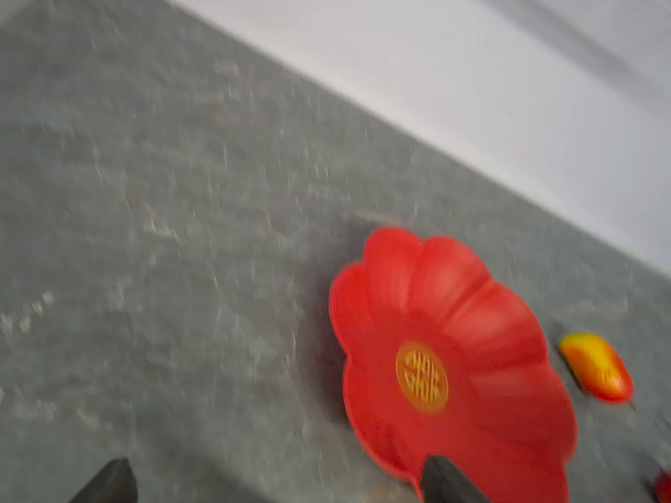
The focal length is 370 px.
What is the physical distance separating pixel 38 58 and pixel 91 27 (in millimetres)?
79

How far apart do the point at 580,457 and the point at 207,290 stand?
421 millimetres

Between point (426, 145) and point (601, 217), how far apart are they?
34.7cm

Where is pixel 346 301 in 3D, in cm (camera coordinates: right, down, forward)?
(0.7, 4.1, 32.8)

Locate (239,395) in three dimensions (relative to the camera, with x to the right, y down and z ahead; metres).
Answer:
(-0.075, 0.104, 0.277)

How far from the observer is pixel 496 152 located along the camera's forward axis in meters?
0.649

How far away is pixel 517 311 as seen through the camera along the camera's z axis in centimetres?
42.5

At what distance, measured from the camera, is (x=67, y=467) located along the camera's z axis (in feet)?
0.654

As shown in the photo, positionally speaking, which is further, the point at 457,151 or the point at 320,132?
the point at 457,151

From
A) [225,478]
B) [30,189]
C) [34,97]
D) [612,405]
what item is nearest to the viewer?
[225,478]

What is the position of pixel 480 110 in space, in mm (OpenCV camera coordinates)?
(202, -189, 600)

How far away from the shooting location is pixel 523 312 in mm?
425

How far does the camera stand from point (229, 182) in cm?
37.4

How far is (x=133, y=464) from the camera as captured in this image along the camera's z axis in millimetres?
219

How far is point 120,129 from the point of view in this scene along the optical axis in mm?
337

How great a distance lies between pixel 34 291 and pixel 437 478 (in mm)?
279

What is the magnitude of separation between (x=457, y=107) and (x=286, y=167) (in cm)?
30.6

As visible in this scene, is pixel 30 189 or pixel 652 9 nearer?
pixel 30 189

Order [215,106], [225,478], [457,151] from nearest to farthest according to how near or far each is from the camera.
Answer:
[225,478], [215,106], [457,151]

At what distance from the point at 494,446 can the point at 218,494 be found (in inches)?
9.58

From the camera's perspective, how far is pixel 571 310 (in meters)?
0.575

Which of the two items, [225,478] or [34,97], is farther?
[34,97]

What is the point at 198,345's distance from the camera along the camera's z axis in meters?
0.278
